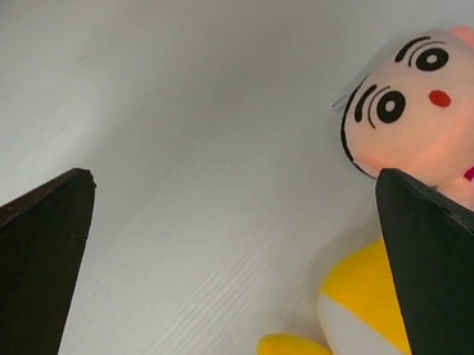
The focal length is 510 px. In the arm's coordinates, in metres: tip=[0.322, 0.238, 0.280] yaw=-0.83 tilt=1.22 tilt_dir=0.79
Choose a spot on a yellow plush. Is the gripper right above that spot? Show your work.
Yellow plush: pixel (362, 313)
Spot straight below the gripper: (277, 249)
Error right in the image ≈ 0.055 m
Error up in the image ≈ -0.045 m
Image right, in the arm's axes = (cos(yaw), sin(yaw)) = (cos(-0.83), sin(-0.83)) = (0.675, -0.738)
Image up, in the arm's axes = (-sin(yaw), cos(yaw)) = (0.738, 0.675)
Move = error right · image right + error up · image up = 0.055 · (0.675, -0.738) + (-0.045) · (0.738, 0.675) = (0.004, -0.071) m
New position = tip + move = (0.322, 0.238) + (0.004, -0.071) = (0.326, 0.167) m
Length of the move = √(0.004² + (-0.071)²) = 0.071 m
Lined up (within 0.02 m)? 0.071 ≥ 0.02, so no
